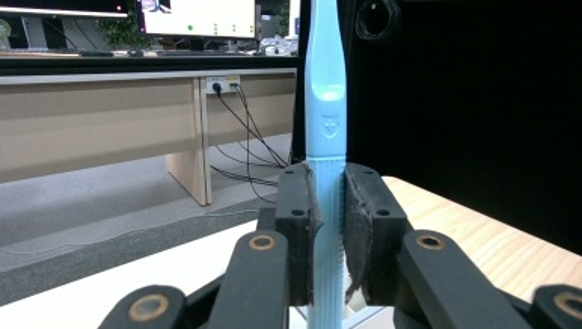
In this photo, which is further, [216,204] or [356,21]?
[216,204]

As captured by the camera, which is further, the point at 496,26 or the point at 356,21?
the point at 356,21

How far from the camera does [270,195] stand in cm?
190.5

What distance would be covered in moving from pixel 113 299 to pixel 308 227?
325 mm

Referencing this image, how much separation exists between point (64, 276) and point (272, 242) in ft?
5.002

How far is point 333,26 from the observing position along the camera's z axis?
90 mm

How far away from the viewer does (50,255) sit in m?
1.365

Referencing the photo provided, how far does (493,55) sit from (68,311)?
115.7 cm

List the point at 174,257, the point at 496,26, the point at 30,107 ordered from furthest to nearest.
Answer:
the point at 30,107 → the point at 496,26 → the point at 174,257

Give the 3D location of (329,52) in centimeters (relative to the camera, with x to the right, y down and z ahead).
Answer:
(1.1, -3.1, 9.1)

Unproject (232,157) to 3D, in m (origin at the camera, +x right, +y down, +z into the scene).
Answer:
(-0.394, -0.046, 2.236)

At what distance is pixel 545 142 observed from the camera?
901 mm

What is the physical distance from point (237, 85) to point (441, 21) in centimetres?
89.7

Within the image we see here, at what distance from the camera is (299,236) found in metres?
0.076

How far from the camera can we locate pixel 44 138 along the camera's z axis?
124.3cm

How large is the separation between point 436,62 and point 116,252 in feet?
4.833

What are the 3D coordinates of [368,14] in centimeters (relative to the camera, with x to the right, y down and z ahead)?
(29.1, -56.3, 121.6)

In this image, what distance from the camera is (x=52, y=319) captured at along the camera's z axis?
29.7 centimetres

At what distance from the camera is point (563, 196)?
89.0 centimetres

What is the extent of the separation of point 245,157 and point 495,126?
1.564 meters

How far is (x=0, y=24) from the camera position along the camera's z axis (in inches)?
57.70

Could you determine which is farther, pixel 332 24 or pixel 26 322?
pixel 26 322

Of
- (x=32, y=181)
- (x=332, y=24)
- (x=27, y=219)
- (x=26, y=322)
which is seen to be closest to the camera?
(x=332, y=24)
